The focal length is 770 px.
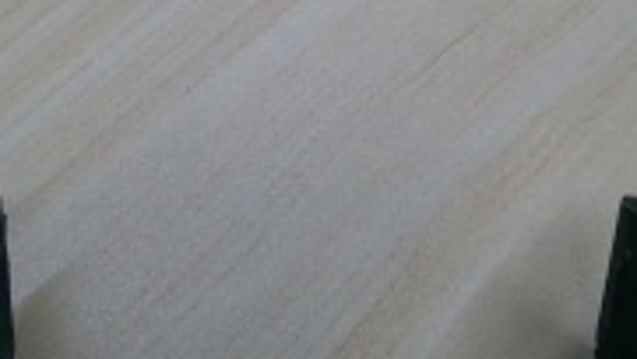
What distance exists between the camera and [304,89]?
12.8 centimetres

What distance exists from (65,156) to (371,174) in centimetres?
4.9

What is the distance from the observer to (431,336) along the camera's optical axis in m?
0.111

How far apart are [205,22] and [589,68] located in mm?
66

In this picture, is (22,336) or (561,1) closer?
(22,336)

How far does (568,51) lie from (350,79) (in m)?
0.038

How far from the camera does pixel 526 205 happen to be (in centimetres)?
12.2

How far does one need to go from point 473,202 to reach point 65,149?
2.56 inches

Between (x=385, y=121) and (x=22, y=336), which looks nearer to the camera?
(x=22, y=336)

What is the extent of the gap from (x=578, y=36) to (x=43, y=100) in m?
0.092

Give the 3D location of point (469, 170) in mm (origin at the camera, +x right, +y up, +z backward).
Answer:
(23, 1, -124)

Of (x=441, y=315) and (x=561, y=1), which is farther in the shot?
(x=561, y=1)

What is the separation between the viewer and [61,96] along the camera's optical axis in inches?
4.87

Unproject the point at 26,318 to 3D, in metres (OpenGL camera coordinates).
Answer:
(-0.042, -0.020, -0.107)

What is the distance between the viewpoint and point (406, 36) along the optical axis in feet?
0.444

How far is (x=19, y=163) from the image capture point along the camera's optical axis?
117 mm

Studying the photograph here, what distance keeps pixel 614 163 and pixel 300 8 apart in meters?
0.058

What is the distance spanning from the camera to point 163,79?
127 mm

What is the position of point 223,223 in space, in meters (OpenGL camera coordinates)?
(-0.015, -0.007, -0.116)

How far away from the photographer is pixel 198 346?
10.7 cm

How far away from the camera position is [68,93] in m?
0.124
